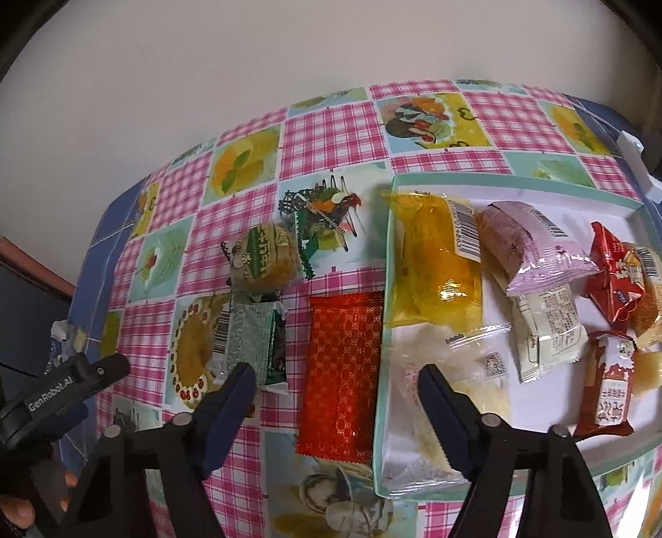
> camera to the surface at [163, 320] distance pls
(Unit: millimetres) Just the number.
258
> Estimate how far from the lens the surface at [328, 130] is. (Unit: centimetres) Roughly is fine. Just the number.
30
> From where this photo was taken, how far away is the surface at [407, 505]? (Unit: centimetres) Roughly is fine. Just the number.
12
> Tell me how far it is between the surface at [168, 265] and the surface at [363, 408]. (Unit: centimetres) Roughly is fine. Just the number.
29
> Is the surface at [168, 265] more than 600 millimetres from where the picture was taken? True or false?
False.
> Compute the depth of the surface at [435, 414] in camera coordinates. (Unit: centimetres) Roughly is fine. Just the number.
8
